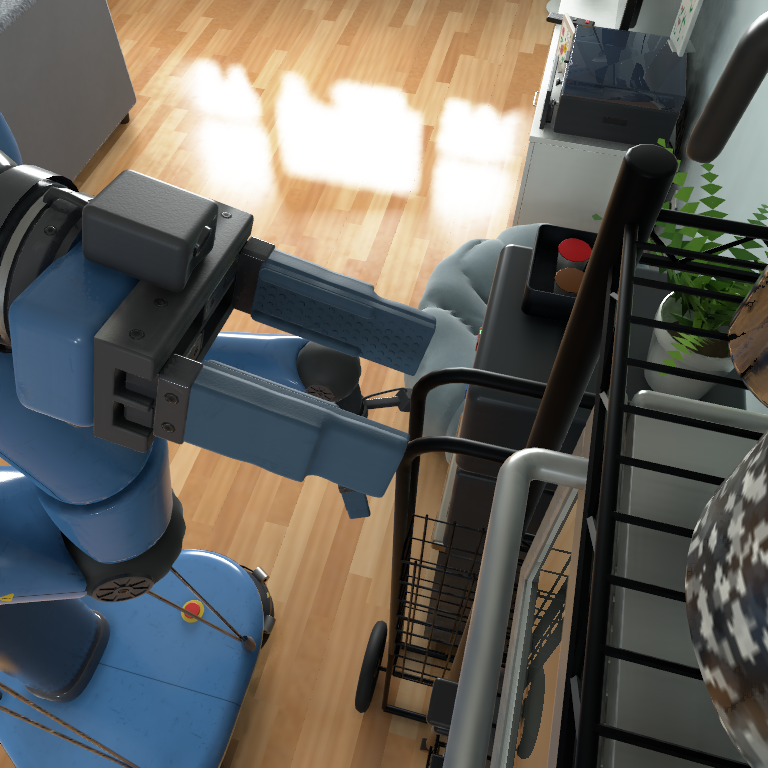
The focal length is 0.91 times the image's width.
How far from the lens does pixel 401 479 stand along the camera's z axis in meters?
0.818

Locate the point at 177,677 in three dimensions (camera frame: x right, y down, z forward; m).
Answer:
(-0.413, 0.586, 1.410)

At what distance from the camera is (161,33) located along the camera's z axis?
3.327 m

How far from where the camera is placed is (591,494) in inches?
10.26

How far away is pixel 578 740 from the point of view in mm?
194

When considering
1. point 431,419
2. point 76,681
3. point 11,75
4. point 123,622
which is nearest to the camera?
point 76,681

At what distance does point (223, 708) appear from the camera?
1.379 metres

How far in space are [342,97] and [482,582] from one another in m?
3.035

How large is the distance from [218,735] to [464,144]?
2.315 meters

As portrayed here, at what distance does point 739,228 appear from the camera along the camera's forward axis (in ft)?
1.024

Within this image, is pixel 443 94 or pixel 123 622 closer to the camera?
pixel 123 622

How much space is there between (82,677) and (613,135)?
197.9 cm

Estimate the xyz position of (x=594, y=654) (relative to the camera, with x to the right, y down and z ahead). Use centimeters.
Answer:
(6.1, 7.9, 20.5)

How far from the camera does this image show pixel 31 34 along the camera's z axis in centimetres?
222.8

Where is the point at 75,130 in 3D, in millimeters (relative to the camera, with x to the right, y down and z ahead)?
(-1109, -912, 2538)

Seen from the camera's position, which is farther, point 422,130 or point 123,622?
point 422,130

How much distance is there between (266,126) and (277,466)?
291.6 centimetres

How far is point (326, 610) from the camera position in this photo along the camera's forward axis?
1759mm

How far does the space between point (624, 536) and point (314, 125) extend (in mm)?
2873

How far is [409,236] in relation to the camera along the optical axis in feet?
8.333

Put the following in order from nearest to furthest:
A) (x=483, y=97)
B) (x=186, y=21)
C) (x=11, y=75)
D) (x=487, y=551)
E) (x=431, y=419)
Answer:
1. (x=487, y=551)
2. (x=431, y=419)
3. (x=11, y=75)
4. (x=483, y=97)
5. (x=186, y=21)

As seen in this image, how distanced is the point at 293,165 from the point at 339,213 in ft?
1.104

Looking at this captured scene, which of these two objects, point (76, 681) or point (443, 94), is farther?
point (443, 94)
